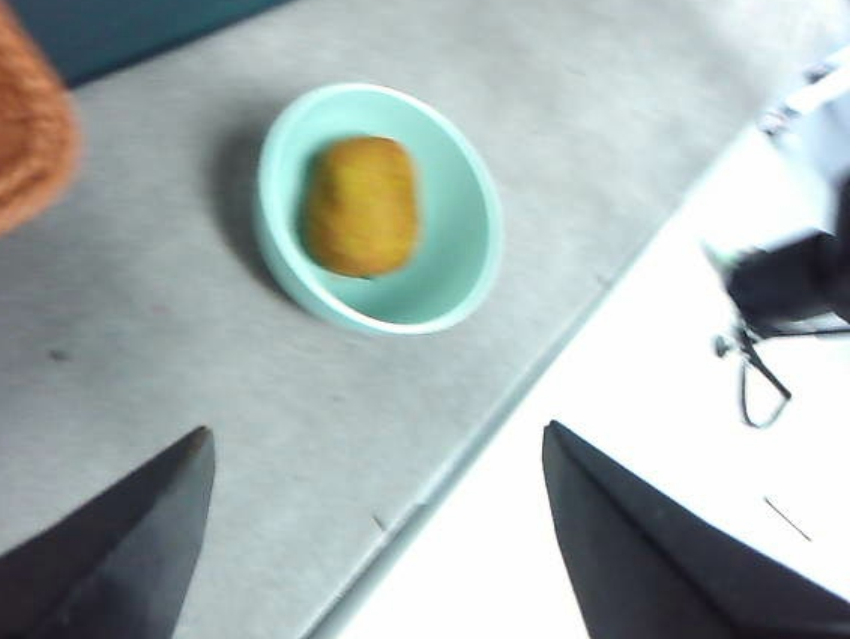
(1) Which way must the bowl located at x=467, y=241 move, left or right in the image, to line up with the gripper?
Solution: Left.
(2) So if the bowl located at x=467, y=241 were to go to where the yellow-brown fruit located at x=362, y=205 is, what's that move in the camera's left/right, up/down and forward/back? Report lengths in centimetres. No need to be exact.
Solution: 5 centimetres left, 2 centimetres up, 2 centimetres back.
